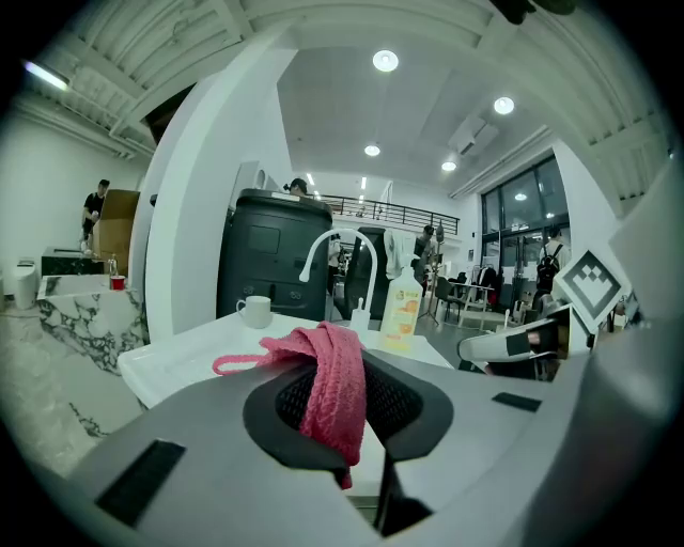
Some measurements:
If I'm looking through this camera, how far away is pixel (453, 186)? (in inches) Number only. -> 208.7
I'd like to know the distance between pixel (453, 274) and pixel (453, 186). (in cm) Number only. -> 353.5
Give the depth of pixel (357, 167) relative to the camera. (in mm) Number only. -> 5264
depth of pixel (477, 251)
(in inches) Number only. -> 194.7
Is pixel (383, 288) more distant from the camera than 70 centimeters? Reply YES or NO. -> YES
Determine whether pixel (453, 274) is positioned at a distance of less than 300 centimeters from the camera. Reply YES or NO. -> NO
